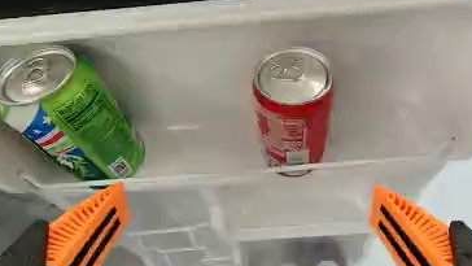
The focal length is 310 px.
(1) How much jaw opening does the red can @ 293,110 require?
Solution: 5.0 centimetres
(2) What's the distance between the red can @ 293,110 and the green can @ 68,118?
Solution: 14.6 centimetres
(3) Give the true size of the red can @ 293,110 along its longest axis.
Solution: 8.9 centimetres
